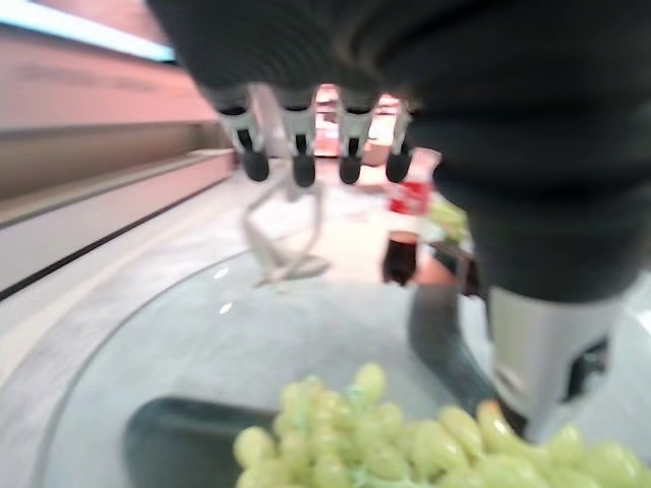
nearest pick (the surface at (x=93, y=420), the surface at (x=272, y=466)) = the surface at (x=272, y=466)
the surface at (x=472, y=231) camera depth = 64mm
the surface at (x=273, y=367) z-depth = 311mm
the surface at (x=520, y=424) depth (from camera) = 82mm
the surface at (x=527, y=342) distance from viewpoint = 69mm
